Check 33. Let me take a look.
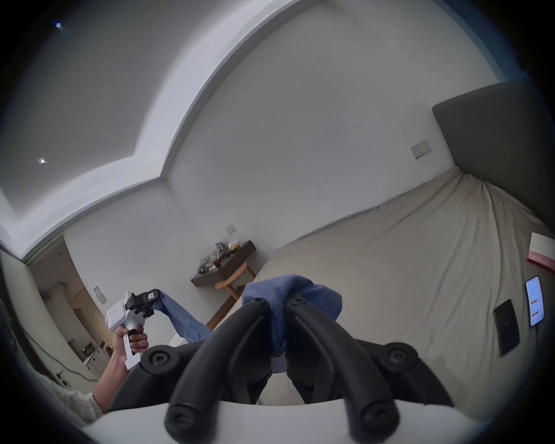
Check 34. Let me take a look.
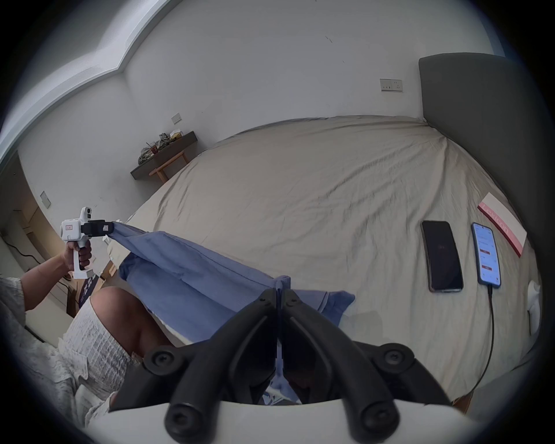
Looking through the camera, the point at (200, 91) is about 3.9 ft away.
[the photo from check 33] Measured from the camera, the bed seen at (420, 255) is 1.7 ft away.
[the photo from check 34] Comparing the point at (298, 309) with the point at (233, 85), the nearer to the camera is the point at (298, 309).
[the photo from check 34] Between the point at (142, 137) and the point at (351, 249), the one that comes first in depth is the point at (351, 249).
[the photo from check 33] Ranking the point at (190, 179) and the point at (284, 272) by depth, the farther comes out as the point at (190, 179).
